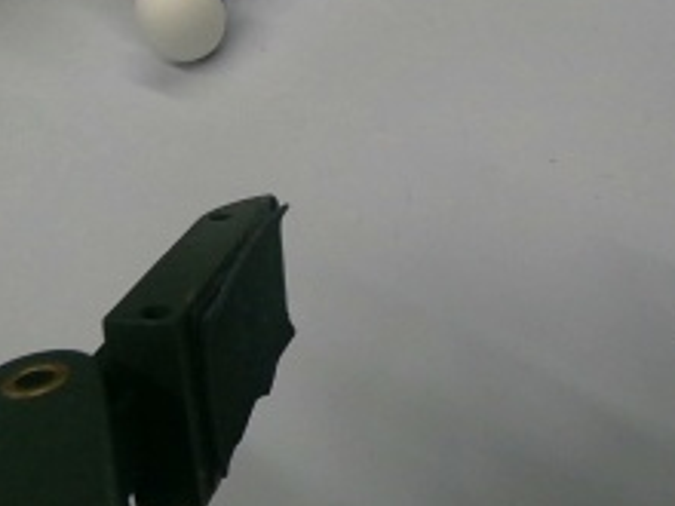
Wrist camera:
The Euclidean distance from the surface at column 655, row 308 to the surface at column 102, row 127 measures 0.160 m.
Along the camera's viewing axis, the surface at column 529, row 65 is 0.178 m out.
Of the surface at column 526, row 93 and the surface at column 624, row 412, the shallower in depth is the surface at column 624, row 412.
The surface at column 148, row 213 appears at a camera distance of 0.179 m.
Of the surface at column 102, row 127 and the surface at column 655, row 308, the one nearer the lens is the surface at column 655, row 308.
